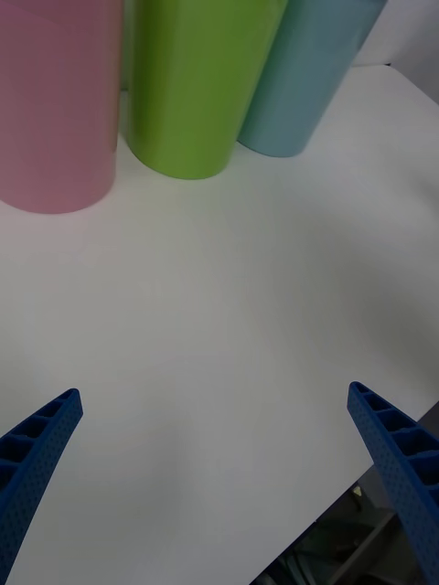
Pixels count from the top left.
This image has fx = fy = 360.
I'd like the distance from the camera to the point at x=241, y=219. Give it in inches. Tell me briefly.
The point at x=241, y=219 sits 18.5 inches from the camera.

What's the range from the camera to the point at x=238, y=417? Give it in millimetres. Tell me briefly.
The point at x=238, y=417 appears at a camera distance of 341 millimetres.

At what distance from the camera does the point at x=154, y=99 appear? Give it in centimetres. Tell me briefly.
The z-distance from the camera to the point at x=154, y=99 is 39.1 centimetres.

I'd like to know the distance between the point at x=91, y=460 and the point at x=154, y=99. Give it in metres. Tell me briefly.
Measured point to point, the point at x=91, y=460 and the point at x=154, y=99 are 0.365 metres apart.

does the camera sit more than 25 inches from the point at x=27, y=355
nope

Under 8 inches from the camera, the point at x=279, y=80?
nope

